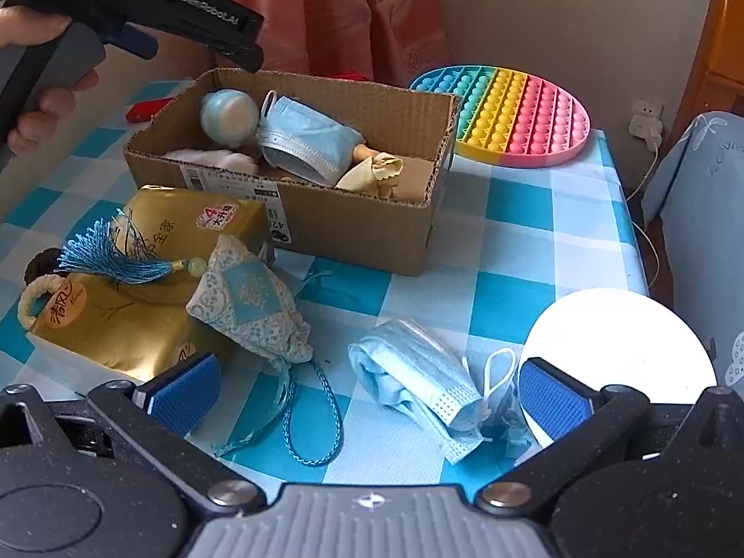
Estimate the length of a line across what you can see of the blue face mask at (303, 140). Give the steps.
Physical size ≈ 5.5 cm
Edge pixels: (289, 171), (318, 112)
Apparent size = sqrt((318 - 289)^2 + (171 - 112)^2) = 66 px
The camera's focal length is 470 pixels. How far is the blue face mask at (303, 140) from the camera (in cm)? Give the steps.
Depth = focal length * physical size / apparent size = 470 * 5.5 / 66 = 39.2 cm
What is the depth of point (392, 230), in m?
0.278
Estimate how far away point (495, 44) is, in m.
1.039
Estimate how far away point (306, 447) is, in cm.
22.5
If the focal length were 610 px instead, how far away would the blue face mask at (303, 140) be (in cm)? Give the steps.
Depth = focal length * physical size / apparent size = 610 * 5.5 / 66 = 50.8 cm
